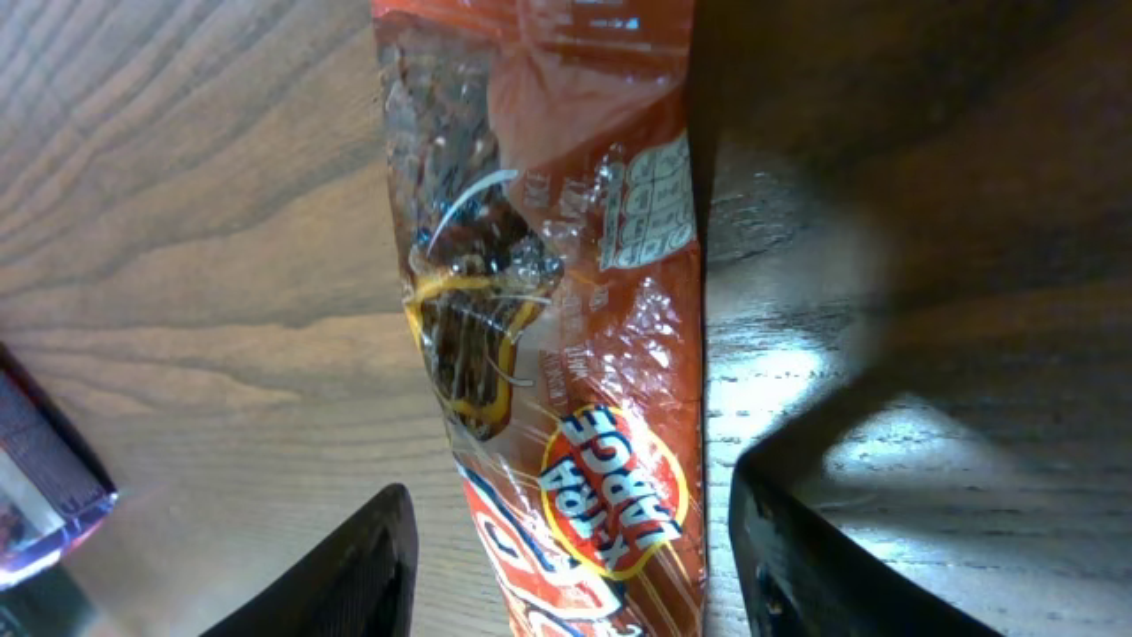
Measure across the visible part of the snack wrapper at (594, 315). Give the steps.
Physical span ≈ 4.2 cm
Edge pixels: (409, 321), (699, 312)
Apparent span = √((699 - 409)² + (321 - 312)²) = 290 px
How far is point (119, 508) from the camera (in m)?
0.321
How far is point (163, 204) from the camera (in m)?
0.147
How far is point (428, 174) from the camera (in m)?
0.077
